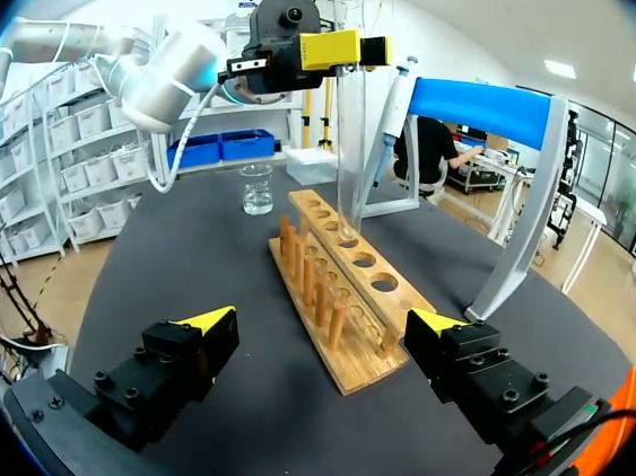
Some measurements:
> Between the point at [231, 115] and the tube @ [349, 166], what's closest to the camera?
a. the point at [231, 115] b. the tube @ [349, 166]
b
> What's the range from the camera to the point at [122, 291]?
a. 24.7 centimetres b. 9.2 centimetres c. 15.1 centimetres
a
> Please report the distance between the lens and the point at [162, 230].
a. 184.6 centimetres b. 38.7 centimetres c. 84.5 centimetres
b
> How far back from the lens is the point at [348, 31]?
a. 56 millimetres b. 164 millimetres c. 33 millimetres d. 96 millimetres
d
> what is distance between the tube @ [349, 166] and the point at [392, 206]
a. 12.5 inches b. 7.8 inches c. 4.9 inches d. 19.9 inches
a
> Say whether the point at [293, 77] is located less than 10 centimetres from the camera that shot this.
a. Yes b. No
b
